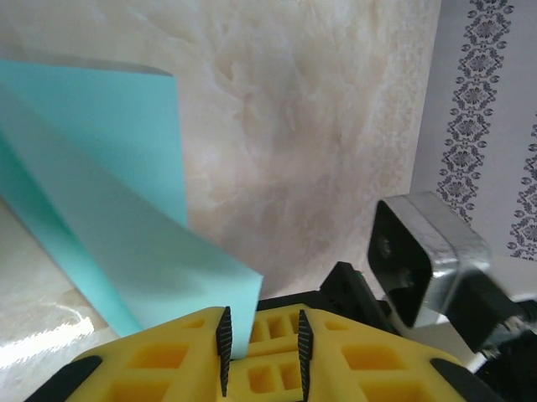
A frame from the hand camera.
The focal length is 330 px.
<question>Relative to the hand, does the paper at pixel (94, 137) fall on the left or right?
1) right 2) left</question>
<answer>2</answer>
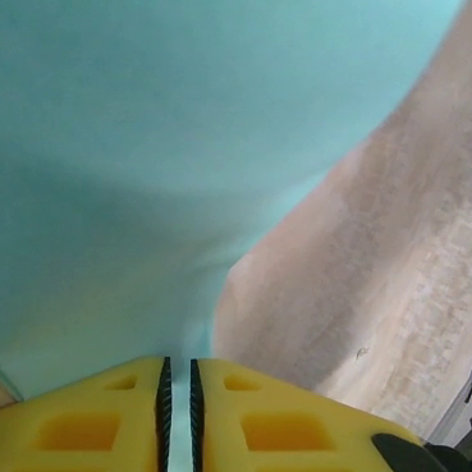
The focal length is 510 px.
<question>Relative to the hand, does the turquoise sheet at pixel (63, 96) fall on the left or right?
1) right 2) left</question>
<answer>2</answer>
